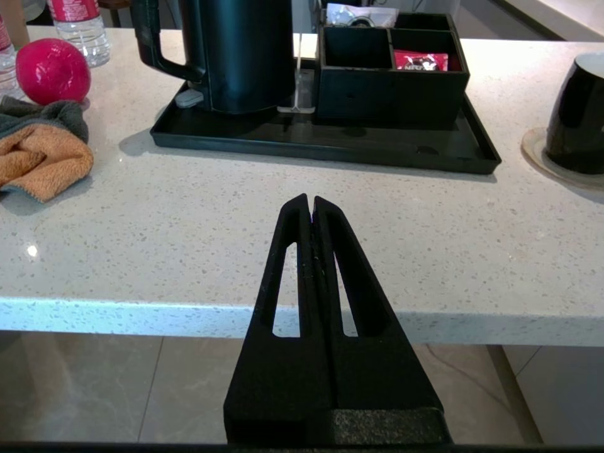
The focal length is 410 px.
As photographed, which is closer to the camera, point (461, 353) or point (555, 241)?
point (555, 241)

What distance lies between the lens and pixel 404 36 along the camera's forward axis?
51.2 centimetres

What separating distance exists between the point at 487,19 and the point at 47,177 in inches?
53.55

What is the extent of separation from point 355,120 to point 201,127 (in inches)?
7.18

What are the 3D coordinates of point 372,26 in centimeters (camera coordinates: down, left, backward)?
(-25.4, -8.8, -52.3)

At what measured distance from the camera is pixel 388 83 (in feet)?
1.526

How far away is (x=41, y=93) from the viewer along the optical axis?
1.439ft

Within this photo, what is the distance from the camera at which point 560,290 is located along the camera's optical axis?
31.7 centimetres

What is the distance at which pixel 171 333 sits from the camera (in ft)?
0.993

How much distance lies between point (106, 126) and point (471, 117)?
432 millimetres

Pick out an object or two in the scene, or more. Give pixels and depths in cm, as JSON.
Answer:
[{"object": "cup", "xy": [601, 119], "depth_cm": 39.4}]

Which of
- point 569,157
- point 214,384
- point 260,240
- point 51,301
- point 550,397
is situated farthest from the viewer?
point 214,384

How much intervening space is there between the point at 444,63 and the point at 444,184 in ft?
0.611

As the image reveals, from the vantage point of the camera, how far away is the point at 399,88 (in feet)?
1.537

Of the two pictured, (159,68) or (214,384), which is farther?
(214,384)

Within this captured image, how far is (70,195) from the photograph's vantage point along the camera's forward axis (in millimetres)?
365

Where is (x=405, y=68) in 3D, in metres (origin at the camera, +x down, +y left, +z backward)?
(-0.193, -0.125, -0.507)

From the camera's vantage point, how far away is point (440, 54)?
51.5 centimetres
